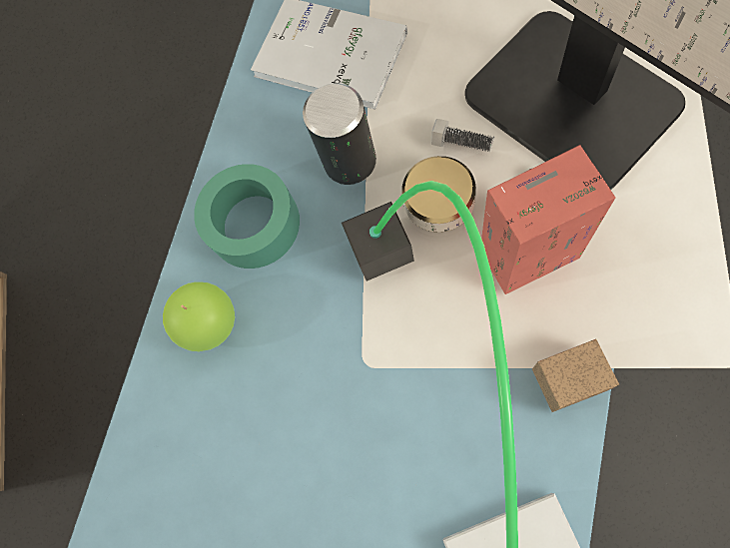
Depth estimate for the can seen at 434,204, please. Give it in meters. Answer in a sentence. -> From the lens, the can seen at 434,204 is about 0.704 m away.
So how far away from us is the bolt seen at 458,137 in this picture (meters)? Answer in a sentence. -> Looking through the camera, the bolt seen at 458,137 is about 0.742 m away.
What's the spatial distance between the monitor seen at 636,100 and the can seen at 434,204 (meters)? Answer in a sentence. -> A straight line from the monitor seen at 636,100 to the can seen at 434,204 would be 0.276 m long.
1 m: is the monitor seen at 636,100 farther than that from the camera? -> no
